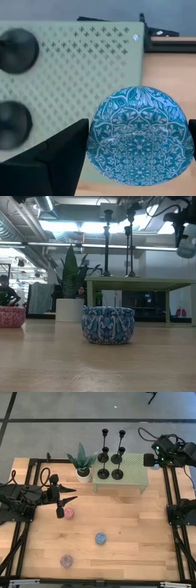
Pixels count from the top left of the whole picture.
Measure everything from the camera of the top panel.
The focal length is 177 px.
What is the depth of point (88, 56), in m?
0.24
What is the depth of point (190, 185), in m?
0.33
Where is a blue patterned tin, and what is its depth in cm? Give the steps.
Pixel: (140, 135)
Endpoints: (89, 136), (191, 136)
Span in pixels = 191 - 89 = 102 px
True span ≈ 5.5 cm
Depth = focal length × true span / span in pixels = 177 × 5.5 / 102 = 9.5 cm
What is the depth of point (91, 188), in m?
0.35
